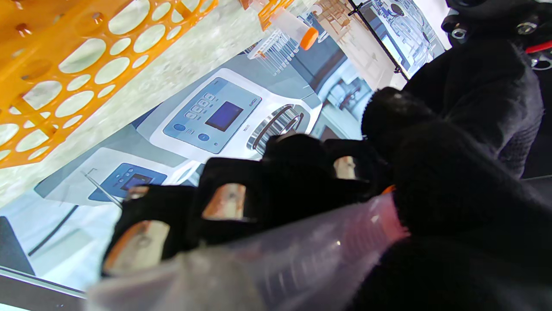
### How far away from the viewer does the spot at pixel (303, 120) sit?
991 mm

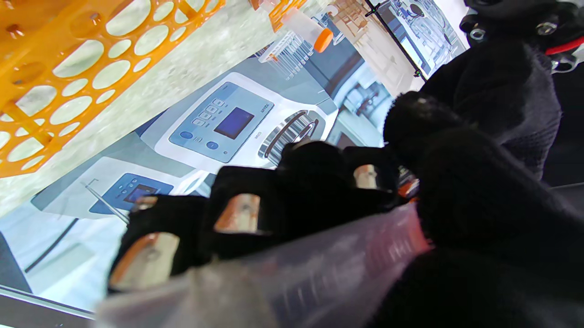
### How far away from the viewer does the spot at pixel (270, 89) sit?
919 mm

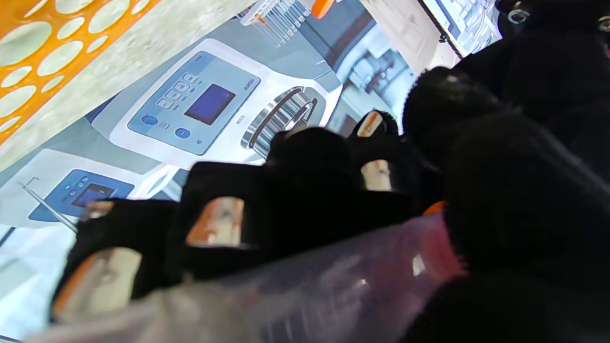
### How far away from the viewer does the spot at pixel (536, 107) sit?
132 mm

